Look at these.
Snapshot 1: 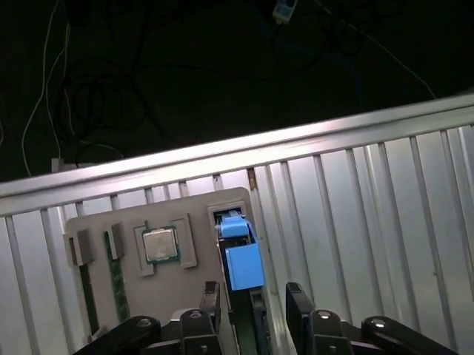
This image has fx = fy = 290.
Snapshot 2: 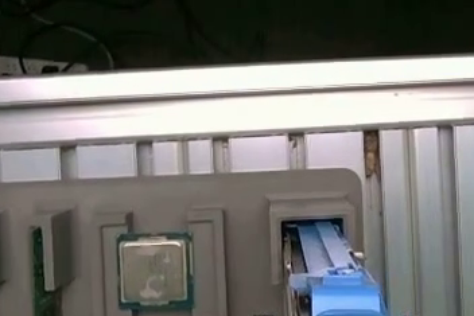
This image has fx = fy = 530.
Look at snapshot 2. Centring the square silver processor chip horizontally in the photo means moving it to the right.
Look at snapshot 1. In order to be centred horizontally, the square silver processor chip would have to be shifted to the right.
